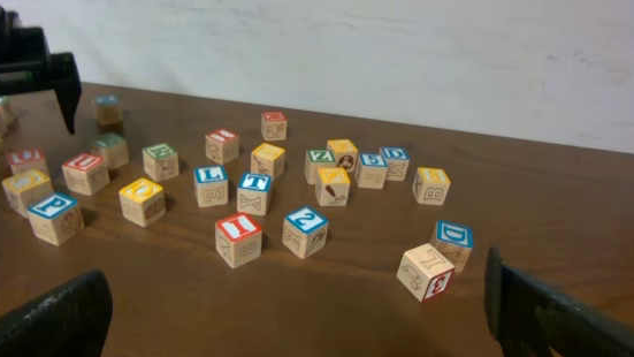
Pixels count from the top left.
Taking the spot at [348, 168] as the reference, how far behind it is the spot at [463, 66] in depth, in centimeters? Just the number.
11.8
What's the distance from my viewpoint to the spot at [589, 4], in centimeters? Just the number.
51.6
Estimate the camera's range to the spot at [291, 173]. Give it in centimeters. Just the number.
45.3
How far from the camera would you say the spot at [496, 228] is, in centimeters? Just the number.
41.2
